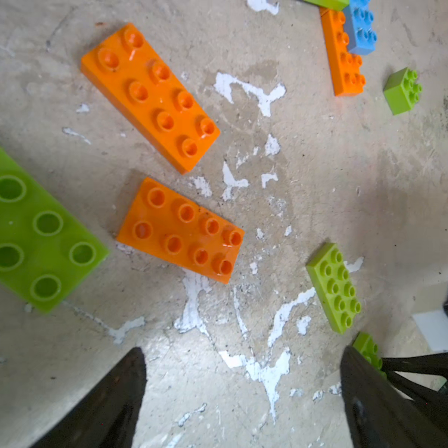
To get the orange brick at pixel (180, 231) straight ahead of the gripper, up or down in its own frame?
Up
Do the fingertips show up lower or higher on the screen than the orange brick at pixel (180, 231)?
Lower
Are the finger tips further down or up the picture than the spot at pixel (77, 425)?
Up
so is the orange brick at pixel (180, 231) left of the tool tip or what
Yes
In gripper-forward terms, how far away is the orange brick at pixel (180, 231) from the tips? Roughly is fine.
2 inches
